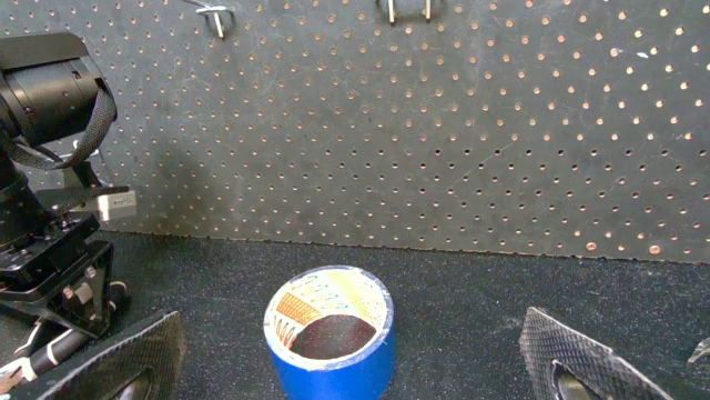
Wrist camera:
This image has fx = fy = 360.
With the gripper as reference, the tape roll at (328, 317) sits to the left.
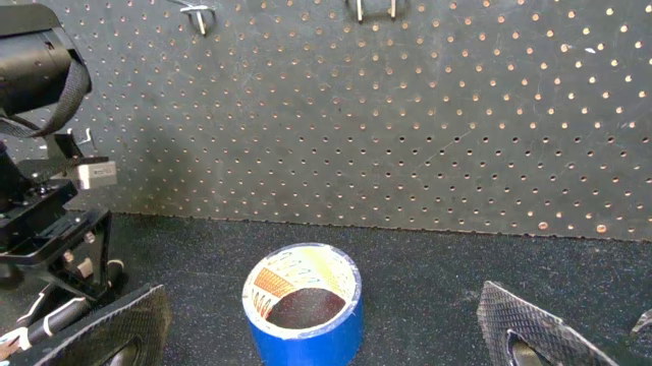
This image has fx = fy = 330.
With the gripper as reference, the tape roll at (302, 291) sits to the left.
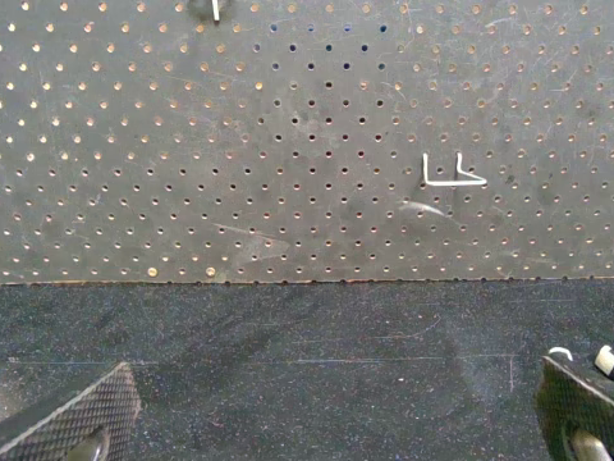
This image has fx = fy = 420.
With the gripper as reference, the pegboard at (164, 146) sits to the left.
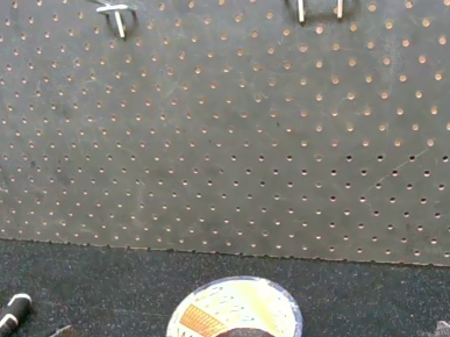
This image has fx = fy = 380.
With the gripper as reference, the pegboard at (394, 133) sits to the right.
